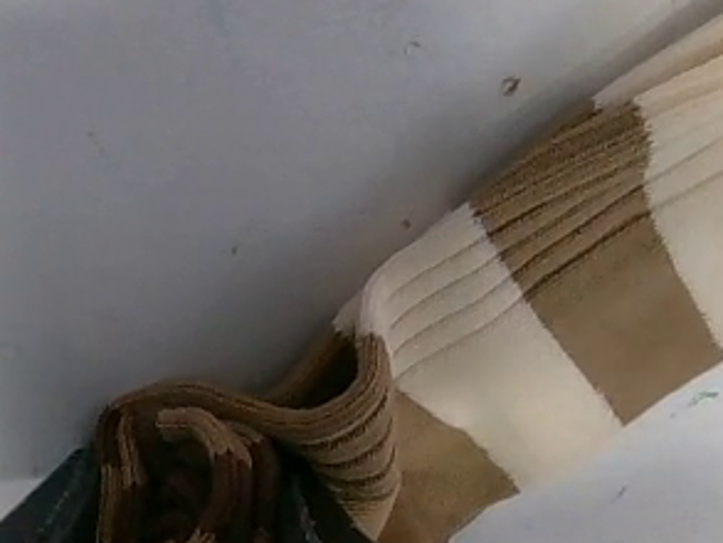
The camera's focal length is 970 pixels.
pixel (674, 223) depth from viewpoint:
156 millimeters
spatial distance pixel (57, 406) to pixel (674, 223):
97 millimeters
pixel (149, 457) to pixel (38, 388) dist:
19 millimeters
pixel (13, 124) depth:
107 millimeters
